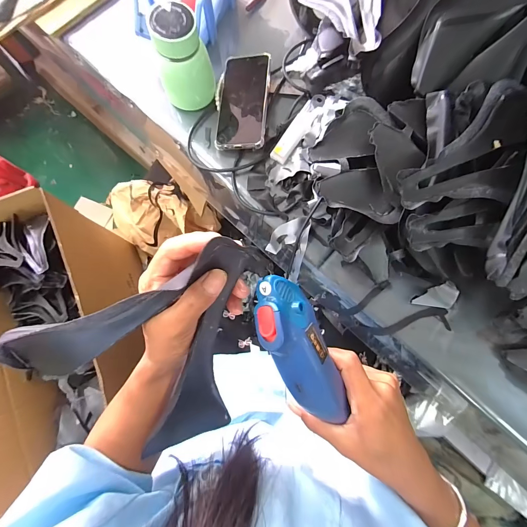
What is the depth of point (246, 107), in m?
0.447
